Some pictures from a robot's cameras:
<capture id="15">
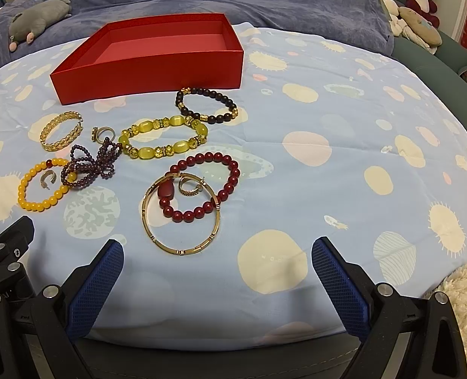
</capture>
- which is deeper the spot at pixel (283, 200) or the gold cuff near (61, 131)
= gold cuff near (61, 131)
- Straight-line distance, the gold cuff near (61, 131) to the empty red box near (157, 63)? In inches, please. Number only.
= 5.2
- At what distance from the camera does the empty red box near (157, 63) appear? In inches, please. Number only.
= 8.7
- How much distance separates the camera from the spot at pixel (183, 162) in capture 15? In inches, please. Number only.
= 7.3
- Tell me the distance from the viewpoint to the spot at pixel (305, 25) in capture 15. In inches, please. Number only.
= 31.5
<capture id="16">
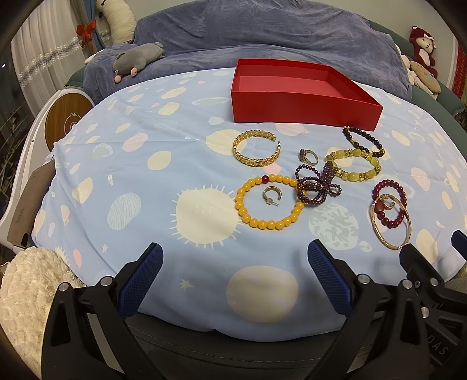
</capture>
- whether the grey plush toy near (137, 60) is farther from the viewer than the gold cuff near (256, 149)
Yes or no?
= yes
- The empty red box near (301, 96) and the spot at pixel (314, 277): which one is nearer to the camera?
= spot at pixel (314, 277)
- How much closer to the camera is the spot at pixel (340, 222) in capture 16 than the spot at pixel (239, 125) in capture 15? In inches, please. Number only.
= 3.2
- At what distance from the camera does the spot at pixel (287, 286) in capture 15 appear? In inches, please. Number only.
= 5.3
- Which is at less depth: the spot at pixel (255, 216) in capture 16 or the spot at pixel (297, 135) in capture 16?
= spot at pixel (255, 216) in capture 16
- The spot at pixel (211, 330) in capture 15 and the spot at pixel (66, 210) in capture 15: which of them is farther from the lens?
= spot at pixel (66, 210) in capture 15
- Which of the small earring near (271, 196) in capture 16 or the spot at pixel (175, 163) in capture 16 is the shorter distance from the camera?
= small earring near (271, 196) in capture 16
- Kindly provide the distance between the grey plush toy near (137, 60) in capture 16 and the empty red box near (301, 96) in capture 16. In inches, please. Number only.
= 44.8
